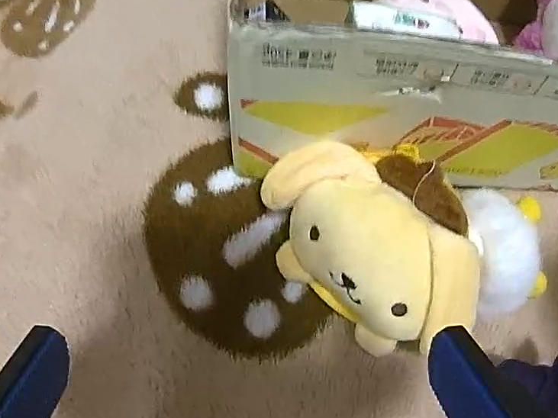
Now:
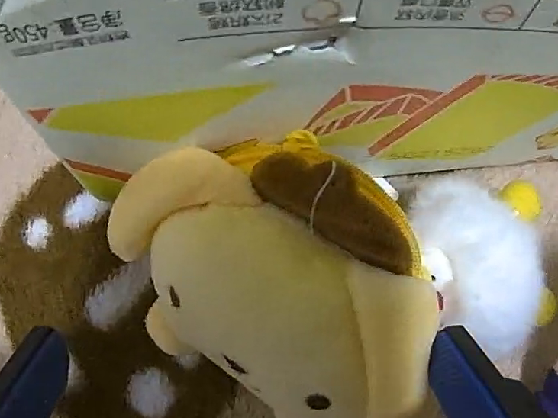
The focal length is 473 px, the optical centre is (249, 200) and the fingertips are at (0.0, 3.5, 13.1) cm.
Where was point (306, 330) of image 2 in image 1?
[400, 255]
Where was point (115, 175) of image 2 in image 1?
[264, 155]
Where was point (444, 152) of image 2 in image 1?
[478, 171]
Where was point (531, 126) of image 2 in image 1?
[536, 159]
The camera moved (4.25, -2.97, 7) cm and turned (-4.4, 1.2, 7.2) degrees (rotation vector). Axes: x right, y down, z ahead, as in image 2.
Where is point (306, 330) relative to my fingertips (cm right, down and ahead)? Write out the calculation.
Same point in image 1: (400, 255)
Lens distortion: small
Corrected for the turn = (400, 255) rotated by (4.4, -1.2, -7.2) degrees = (392, 200)
Shift in y = 200 - 330 = -130 px
Pixels from centre = 200 - 200 = 0 px
Depth = (focal length * move down - pixels from centre * move ahead) / shift = (473 * (-2.97) - 0 * 7) / (-130) = (-1404.81 - 0) / (-130) = -1404.81 / (-130) = 10.8 cm
Right of the camera ≈ 1.4 cm
Down from the camera ≈ 3.1 cm
Offset = (right, down, depth) - fingertips = (1.4, 3.1, 10.8) - (0.0, 3.5, 13.1) = (1.4, -0.4, -2.3) cm
Between the fingers? yes
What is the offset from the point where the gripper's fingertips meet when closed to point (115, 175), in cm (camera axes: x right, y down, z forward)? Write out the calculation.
Same point in image 1: (264, 155)
Lens distortion: small
Corrected for the turn = (264, 155) rotated by (4.4, -1.2, -7.2) degrees = (246, 117)
Shift in x = 246 - 115 = 131 px
Pixels from centre = 246 - 249 = -3 px
Depth = (focal length * move right - pixels from centre * move ahead) / shift = (473 * 4.25 - (-3) * 7) / 131 = (2010.25 - (-21)) / 131 = 2031.25 / 131 = 15.5 cm
Right of the camera = (x - centre x) * depth / focal length = (115 - 249) * 15.5 / 473 = -4.4 cm
Down from the camera = (y - centre y) * depth / focal length = (175 - 200) * 15.5 / 473 = -0.8 cm
Offset = (right, down, depth) - fingertips = (-4.4, -0.8, 15.5) - (0.0, 3.5, 13.1) = (-4.4, -4.3, 2.4) cm
Between the fingers? no
